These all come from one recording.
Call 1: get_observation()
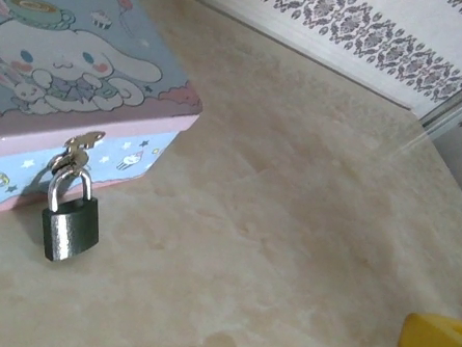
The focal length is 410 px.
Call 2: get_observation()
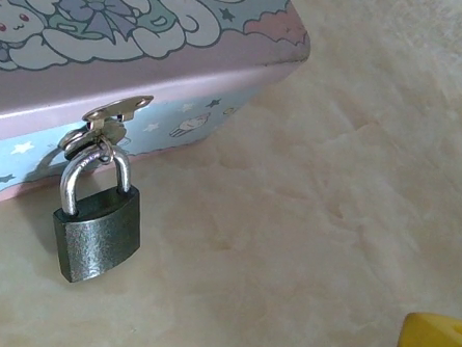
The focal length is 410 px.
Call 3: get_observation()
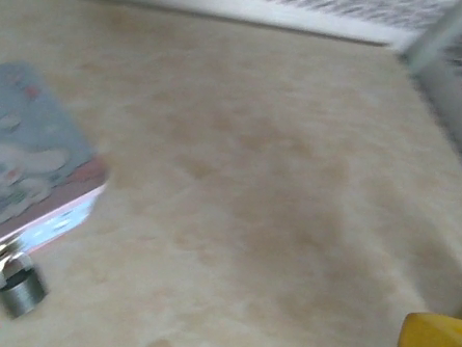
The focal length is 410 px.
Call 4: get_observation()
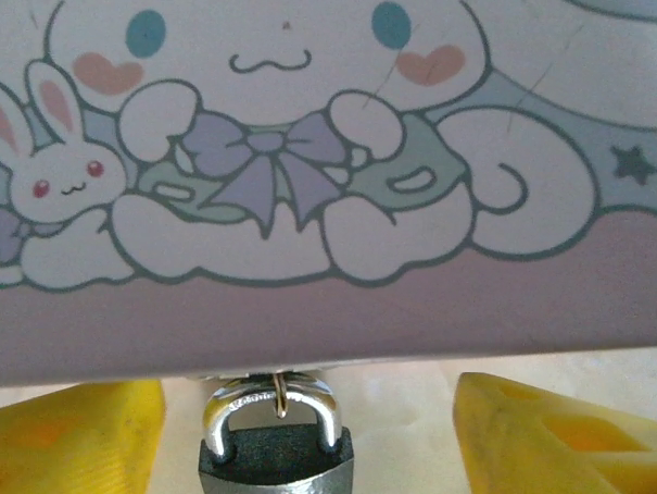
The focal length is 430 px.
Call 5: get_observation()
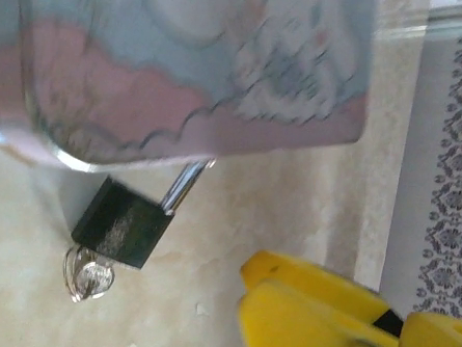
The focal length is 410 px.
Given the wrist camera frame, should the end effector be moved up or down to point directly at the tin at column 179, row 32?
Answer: Up, in the camera frame.
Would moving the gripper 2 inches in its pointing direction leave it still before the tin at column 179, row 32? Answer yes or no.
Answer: No.
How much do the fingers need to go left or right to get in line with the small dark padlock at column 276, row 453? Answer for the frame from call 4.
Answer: Roughly 0.3 inches to the left.
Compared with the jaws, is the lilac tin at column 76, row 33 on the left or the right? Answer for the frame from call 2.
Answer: That's left.
